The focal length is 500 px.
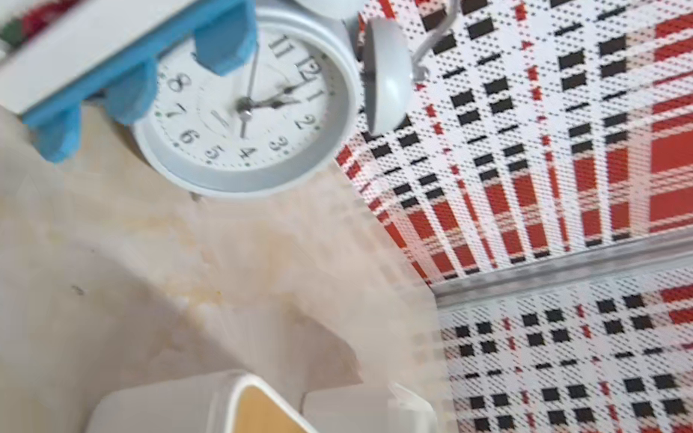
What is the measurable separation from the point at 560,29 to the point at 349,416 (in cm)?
40.5

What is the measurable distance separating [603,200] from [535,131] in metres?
0.189

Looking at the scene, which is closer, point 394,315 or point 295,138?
point 295,138

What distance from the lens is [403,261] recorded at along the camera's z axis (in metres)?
0.752

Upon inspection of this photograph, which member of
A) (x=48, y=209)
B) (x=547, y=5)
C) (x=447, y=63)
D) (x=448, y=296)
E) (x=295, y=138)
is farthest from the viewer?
(x=448, y=296)

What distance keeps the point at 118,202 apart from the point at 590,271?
817 mm

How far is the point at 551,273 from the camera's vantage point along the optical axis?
0.899 meters

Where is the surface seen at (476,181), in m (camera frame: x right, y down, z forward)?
(0.160, -0.042, 0.725)

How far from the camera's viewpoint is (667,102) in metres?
0.635

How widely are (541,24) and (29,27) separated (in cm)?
49.0

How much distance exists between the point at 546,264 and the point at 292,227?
60.3 cm

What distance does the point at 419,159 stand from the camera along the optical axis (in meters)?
0.678

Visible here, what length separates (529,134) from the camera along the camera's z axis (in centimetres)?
65.9

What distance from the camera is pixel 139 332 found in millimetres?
212

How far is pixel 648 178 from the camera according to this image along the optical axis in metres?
0.750

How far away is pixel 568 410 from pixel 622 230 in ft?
0.848

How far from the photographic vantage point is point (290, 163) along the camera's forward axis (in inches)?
10.36

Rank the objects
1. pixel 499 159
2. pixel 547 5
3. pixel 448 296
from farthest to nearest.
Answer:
pixel 448 296
pixel 499 159
pixel 547 5

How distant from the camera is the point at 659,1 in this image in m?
0.528

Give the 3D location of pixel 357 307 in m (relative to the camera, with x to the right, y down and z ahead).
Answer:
(0.007, 0.084, 0.511)

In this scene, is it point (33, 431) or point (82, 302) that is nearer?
point (33, 431)

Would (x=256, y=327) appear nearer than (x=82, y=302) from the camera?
No

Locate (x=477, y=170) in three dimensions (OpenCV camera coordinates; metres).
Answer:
(0.158, -0.054, 0.706)
